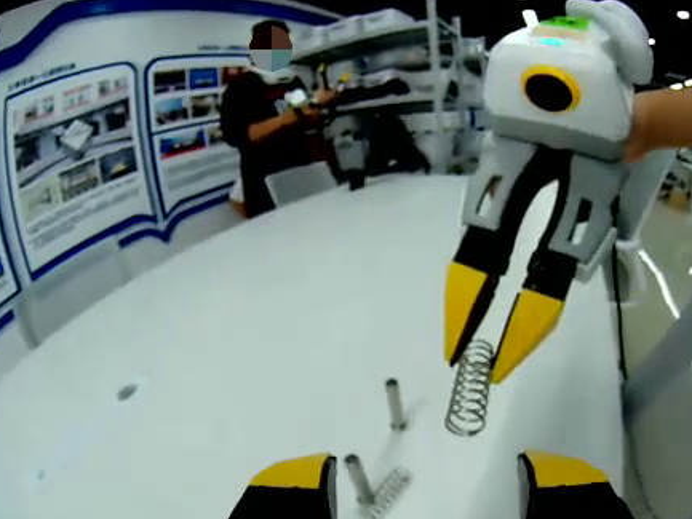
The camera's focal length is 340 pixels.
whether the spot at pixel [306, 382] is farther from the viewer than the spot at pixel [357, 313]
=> no
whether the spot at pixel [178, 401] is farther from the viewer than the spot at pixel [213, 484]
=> yes
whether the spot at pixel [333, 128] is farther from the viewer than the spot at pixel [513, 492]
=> yes
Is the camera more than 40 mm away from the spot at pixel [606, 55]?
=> yes
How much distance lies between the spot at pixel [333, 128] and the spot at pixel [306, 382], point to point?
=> ~2635 mm
